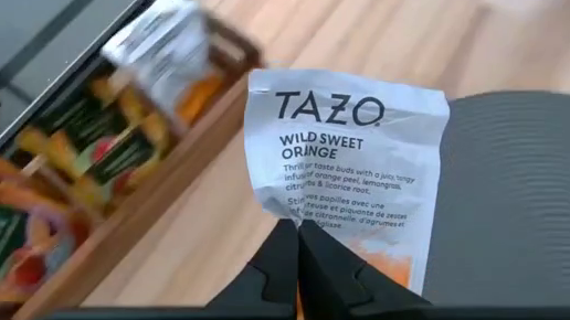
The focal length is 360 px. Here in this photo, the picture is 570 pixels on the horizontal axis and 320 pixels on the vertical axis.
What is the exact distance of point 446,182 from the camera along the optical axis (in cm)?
28.4

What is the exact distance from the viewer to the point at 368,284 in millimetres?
65

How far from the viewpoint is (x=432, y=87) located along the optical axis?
1.044ft

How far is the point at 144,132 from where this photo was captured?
0.22 m

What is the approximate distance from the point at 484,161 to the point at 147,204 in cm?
25.9

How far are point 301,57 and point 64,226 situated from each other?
9.19 inches

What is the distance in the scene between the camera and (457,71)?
1.067 feet

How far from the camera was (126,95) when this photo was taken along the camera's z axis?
0.790ft

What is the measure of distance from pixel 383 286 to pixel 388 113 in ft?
0.20

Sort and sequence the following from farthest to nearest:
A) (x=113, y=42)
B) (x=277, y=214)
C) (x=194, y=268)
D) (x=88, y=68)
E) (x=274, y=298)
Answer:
(x=88, y=68), (x=194, y=268), (x=113, y=42), (x=277, y=214), (x=274, y=298)

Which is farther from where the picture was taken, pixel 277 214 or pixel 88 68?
pixel 88 68

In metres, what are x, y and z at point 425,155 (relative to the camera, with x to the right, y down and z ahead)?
(0.044, -0.001, 0.115)

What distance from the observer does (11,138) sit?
26.9 centimetres

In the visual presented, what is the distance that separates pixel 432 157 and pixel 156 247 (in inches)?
8.38

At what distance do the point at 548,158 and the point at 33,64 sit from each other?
1.56 meters

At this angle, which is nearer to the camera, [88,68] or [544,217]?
[544,217]

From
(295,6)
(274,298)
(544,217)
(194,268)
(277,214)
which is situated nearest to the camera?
(274,298)

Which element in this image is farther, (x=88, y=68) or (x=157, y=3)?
(x=88, y=68)

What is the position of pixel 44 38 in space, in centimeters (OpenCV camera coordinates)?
(-92.6, -47.1, 133.7)

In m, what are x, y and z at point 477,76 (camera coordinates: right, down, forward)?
(0.168, -0.072, 0.324)

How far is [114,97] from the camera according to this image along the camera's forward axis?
0.772 feet

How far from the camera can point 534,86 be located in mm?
321

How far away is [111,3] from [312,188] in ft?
5.28
